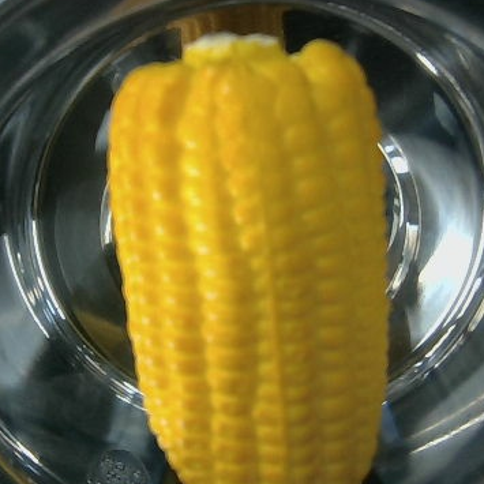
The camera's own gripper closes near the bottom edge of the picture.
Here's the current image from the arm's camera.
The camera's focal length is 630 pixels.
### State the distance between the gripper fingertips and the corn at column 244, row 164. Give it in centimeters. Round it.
Approximately 9 cm

